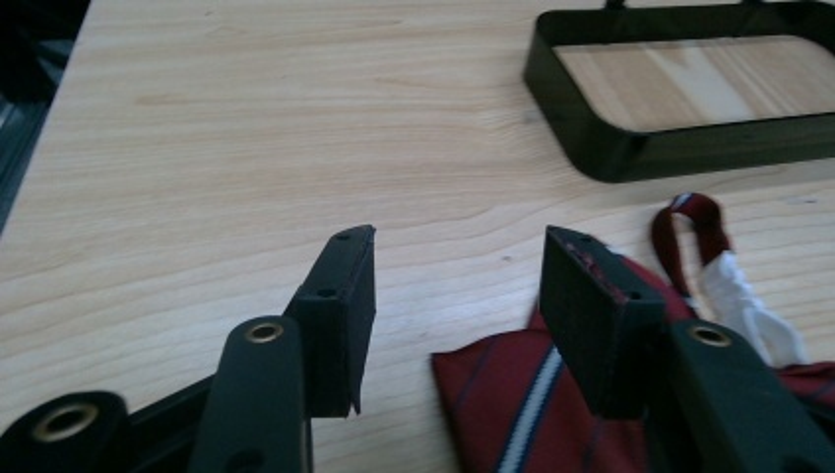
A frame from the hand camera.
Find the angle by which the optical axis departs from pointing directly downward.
35 deg.

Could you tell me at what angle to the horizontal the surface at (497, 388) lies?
7 deg.

